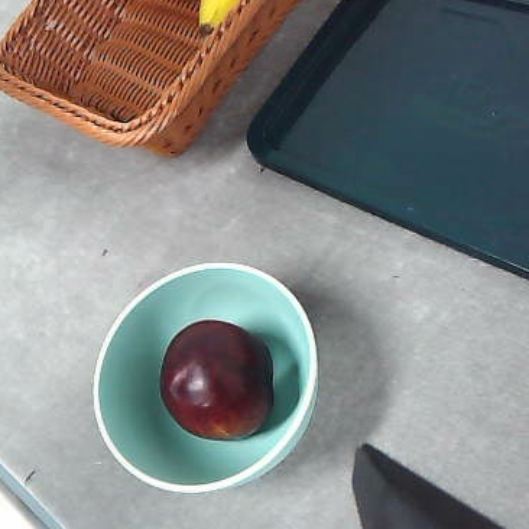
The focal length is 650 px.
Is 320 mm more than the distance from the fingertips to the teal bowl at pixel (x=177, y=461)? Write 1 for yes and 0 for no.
1
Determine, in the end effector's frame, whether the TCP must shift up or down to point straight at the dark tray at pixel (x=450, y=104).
up
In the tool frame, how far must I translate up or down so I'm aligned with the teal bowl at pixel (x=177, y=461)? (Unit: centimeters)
down 12.4 cm
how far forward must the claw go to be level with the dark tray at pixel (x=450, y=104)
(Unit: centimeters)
29.4 cm
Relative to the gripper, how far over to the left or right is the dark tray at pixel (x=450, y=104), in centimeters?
right 16.2 cm
